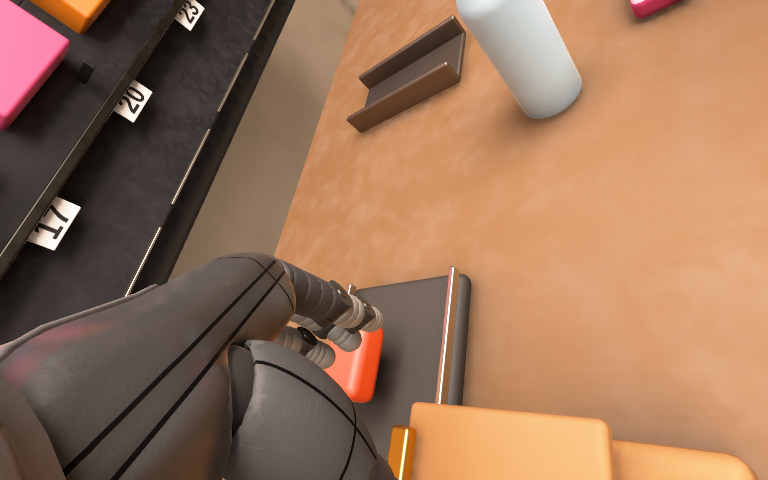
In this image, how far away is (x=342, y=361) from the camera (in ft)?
0.990

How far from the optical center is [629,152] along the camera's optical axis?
30.4 cm

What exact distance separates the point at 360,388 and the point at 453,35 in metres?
0.473

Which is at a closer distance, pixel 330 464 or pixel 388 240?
pixel 330 464

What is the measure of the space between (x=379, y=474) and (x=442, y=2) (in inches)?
27.60

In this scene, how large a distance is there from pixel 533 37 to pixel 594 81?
88mm

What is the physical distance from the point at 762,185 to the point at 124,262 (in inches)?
36.98

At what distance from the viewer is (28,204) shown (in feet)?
2.310

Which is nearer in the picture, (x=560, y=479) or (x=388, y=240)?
(x=560, y=479)

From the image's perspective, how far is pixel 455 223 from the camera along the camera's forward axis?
1.285 ft

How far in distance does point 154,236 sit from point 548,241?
75.3 centimetres

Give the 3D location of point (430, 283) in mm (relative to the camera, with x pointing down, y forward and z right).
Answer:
(39, 353, 41)

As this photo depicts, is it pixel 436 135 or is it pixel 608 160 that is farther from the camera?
pixel 436 135

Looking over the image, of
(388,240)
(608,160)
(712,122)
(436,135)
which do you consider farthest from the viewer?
(436,135)

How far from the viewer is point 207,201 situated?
1.715m

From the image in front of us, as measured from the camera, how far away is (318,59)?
2408mm

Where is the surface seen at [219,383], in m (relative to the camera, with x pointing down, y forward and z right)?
(0.023, 0.064, -0.027)

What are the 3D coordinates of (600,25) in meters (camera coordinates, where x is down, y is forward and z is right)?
(-0.208, 0.384, 0.210)

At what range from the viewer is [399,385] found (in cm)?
32.5

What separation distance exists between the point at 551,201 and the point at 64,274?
828 millimetres

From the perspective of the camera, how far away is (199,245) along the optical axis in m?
1.653

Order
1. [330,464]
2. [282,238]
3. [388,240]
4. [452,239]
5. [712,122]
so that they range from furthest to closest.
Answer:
[282,238]
[388,240]
[452,239]
[712,122]
[330,464]

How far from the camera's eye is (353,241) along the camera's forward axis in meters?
0.493
